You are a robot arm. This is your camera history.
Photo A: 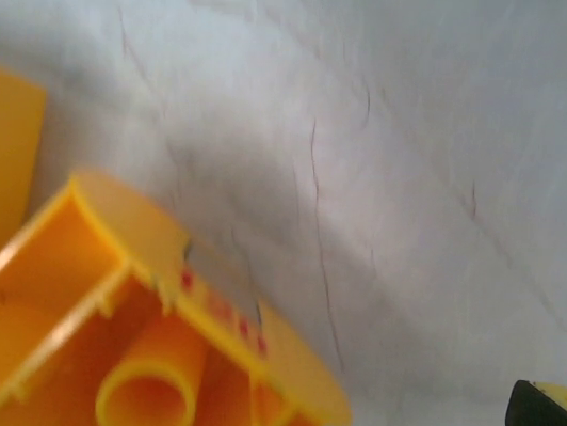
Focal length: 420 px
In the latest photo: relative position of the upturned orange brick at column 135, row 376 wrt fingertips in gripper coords Left: 2.6 centimeters, then up: 3.1 centimeters, then back: 2.3 centimeters
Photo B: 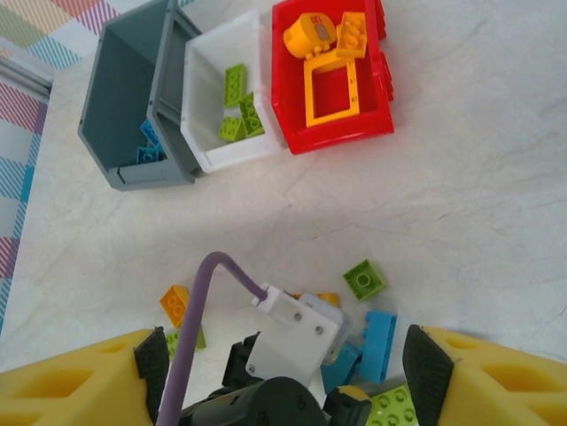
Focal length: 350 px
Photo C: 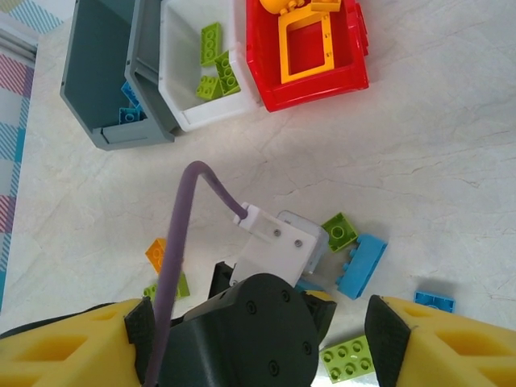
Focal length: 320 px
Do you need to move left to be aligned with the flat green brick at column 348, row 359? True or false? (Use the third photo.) False
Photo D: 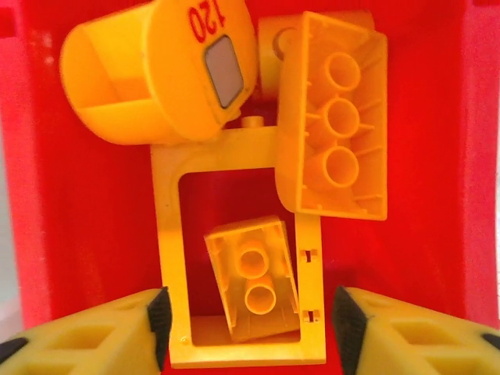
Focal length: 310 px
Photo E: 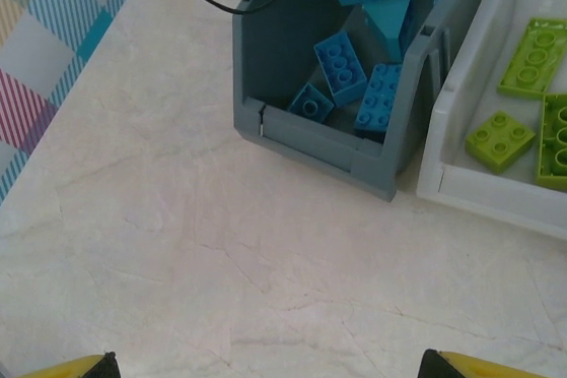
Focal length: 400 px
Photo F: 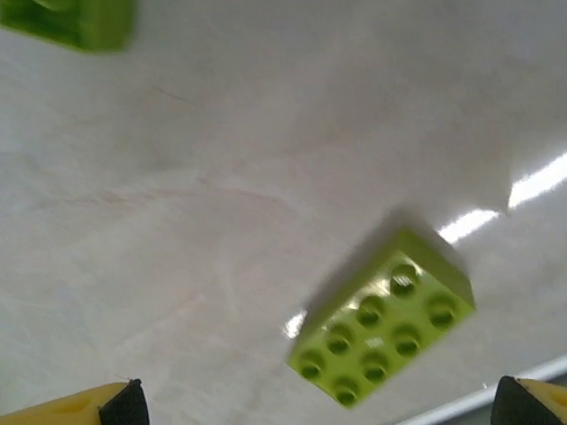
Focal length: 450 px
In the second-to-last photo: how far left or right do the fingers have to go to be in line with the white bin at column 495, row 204 Right: 14.9 centimeters
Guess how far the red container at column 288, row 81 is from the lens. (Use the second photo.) Approx. 40.4 centimeters
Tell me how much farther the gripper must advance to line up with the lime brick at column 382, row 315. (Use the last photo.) Approx. 5.2 centimeters
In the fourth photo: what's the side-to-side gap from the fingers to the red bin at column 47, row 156 Left: 5.2 centimeters
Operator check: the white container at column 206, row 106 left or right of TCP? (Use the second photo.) Left
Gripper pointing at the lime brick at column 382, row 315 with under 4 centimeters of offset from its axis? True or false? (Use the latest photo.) True
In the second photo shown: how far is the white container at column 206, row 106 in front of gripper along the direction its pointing Approx. 43.4 centimeters
